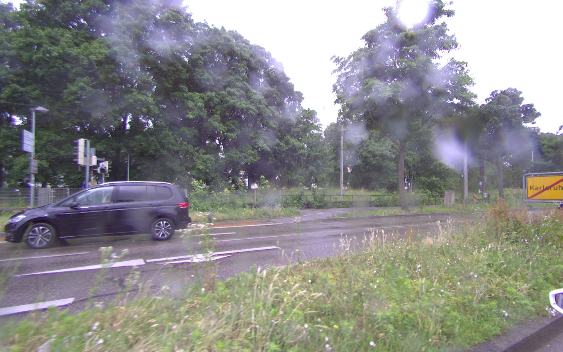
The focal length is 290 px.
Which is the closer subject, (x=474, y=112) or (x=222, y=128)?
(x=474, y=112)

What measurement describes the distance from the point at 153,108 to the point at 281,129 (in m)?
19.9

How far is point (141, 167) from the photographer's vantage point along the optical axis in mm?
23552

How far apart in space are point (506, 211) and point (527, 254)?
3.81 meters

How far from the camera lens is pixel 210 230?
12867 millimetres

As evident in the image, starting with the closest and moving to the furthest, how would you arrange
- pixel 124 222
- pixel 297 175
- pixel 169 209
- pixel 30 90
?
pixel 124 222 → pixel 169 209 → pixel 30 90 → pixel 297 175

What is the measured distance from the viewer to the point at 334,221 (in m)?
14.6

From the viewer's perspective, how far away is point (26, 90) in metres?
20.1

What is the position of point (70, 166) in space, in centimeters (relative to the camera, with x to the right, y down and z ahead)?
(-1635, -88, 2211)

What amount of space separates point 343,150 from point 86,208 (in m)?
36.2

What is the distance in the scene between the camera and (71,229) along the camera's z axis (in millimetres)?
7308

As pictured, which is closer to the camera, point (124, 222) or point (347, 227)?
point (124, 222)

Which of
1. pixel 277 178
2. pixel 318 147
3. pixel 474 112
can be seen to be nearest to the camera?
pixel 474 112

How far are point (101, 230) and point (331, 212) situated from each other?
10201mm

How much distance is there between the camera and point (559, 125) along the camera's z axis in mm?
29440

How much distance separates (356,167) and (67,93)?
36.6 metres

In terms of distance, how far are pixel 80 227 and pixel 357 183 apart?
39.4 metres

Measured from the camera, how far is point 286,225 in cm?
1529

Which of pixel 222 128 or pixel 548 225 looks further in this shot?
pixel 222 128

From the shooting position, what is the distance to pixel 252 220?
46.3ft

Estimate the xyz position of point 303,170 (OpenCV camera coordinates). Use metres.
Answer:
(2.65, -0.97, 38.54)

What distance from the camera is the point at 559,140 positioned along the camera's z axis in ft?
95.6

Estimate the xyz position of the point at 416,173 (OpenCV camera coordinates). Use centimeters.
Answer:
(2046, -69, 4443)
